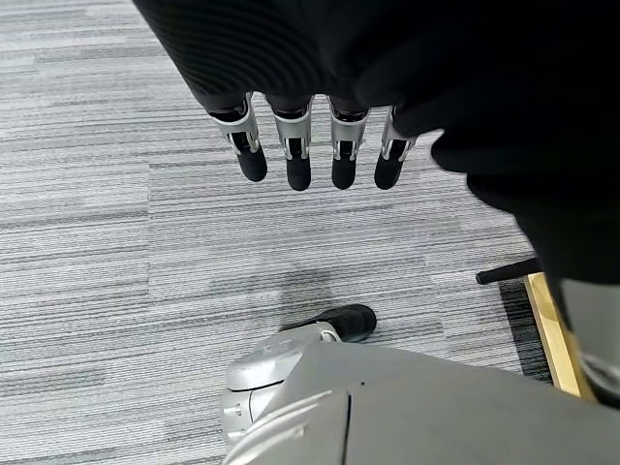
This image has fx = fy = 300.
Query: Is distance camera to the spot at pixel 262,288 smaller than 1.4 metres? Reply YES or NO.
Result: YES.
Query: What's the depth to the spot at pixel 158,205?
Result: About 586 millimetres from the camera.
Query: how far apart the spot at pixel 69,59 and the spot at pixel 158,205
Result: Approximately 407 millimetres.
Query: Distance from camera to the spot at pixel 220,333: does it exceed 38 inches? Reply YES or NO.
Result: NO.
